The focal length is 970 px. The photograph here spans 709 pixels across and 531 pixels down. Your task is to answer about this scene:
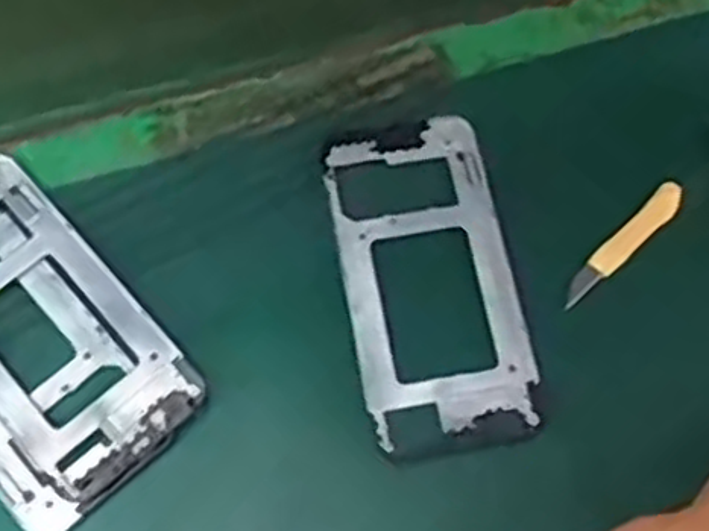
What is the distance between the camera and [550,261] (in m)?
0.444

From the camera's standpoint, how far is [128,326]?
424mm

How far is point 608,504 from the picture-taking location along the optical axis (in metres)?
0.401

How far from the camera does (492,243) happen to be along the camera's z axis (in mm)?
445

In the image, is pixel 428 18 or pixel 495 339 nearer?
pixel 495 339

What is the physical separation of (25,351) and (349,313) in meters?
0.144

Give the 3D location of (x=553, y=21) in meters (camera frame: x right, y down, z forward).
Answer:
(0.102, -0.125, 0.497)

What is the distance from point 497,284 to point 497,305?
10mm

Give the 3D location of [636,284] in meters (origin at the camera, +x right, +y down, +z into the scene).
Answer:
(0.128, 0.009, 0.440)

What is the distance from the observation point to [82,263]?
0.435 meters

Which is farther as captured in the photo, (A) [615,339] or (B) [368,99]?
(B) [368,99]

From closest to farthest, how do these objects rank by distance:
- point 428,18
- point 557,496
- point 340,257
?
1. point 557,496
2. point 340,257
3. point 428,18

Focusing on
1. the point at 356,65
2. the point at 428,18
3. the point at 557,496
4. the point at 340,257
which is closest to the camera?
the point at 557,496

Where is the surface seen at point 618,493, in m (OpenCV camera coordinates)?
(0.110, 0.095, 0.403)

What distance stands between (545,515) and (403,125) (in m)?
0.194

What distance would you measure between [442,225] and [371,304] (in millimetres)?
51

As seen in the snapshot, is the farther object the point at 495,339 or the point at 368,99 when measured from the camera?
the point at 368,99

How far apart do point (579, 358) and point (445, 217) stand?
8.8cm

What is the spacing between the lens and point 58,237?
440 mm

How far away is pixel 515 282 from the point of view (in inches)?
17.29

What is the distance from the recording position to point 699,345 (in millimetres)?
428

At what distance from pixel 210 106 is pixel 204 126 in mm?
11

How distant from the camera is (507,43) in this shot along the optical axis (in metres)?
0.494
